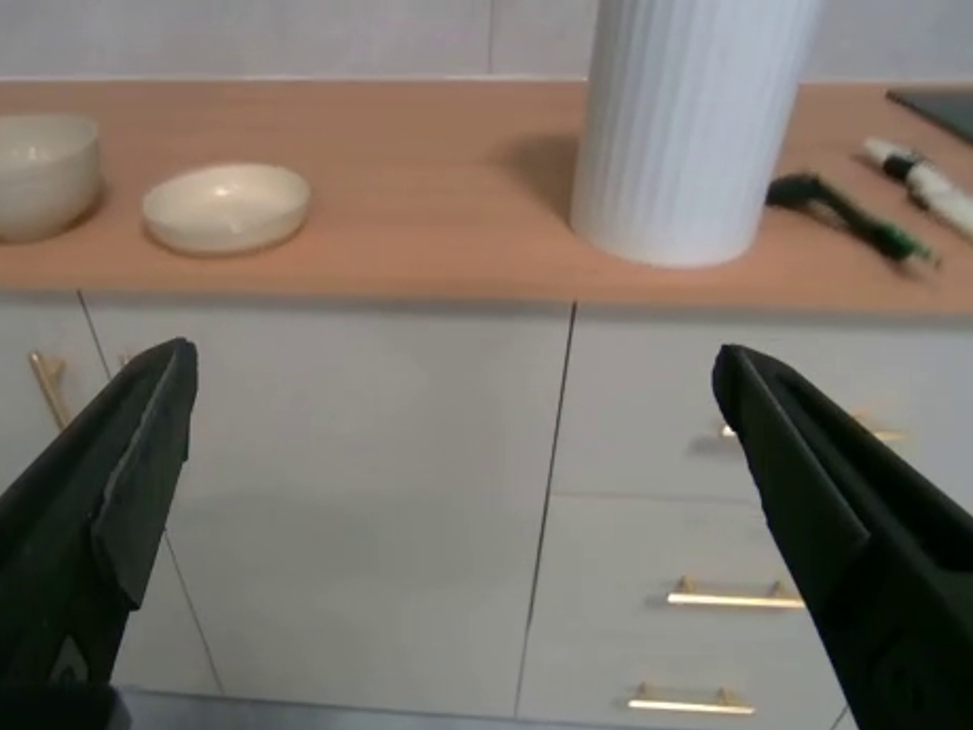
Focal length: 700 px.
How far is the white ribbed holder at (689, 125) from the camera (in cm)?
46.5
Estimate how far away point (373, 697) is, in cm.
97.9
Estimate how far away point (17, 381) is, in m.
0.601
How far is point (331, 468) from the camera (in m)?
0.654
